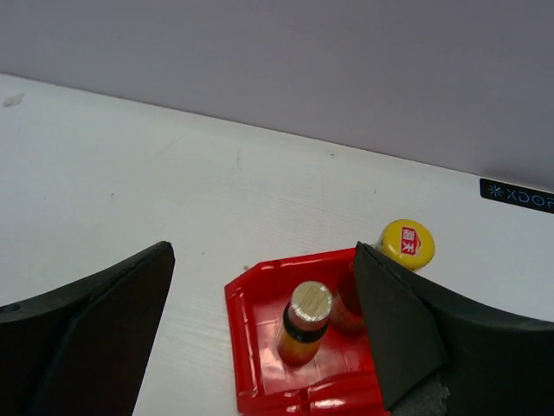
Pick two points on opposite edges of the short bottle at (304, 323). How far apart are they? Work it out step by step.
True size ~ 3.3 cm
Opposite edges: (283, 318), (326, 329)
Size in the image = sqrt((326 - 283)**2 + (329 - 318)**2) = 44 px
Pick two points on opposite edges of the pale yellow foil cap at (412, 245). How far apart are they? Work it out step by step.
True size ~ 3.3 cm
Opposite edges: (385, 228), (432, 258)
Size in the image = sqrt((432 - 385)**2 + (258 - 228)**2) = 56 px
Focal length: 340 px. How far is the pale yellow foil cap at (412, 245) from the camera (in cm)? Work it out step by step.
Distance = focal length * true size / size in the image = 340 * 3.3 / 56 = 20.0 cm
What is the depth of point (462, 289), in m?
0.39
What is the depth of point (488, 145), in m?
0.44
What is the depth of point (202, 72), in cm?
46.0
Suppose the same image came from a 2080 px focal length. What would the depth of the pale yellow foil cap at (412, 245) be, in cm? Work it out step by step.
Distance = focal length * true size / size in the image = 2080 * 3.3 / 56 = 122.6 cm
